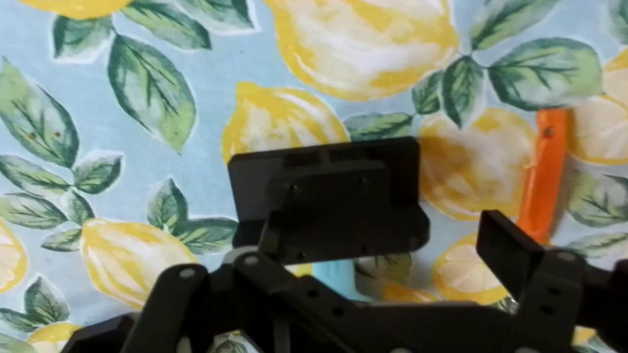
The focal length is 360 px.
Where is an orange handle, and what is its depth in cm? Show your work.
Location: (546, 172)
Edge pixels: (528, 172), (561, 177)
Size in pixels = √((561 - 528)² + (177 - 172)²) = 33 px
Actual size ≈ 1.8 cm
Depth = focal length · actual size / size in pixels = 360 · 1.8 / 33 = 19.6 cm
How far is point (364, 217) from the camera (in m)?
0.166
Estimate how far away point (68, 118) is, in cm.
17.6
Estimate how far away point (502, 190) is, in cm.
21.2
